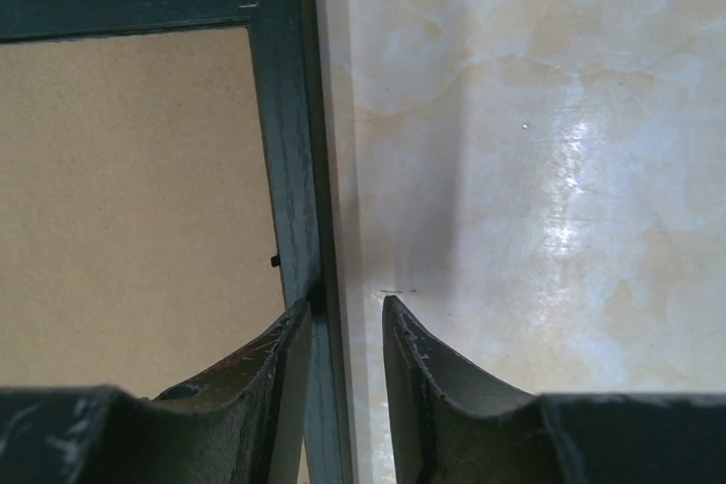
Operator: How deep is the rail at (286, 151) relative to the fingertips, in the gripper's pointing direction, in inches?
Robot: 1.3 in forward.
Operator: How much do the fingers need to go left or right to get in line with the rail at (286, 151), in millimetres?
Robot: Should be 19 mm to the left.
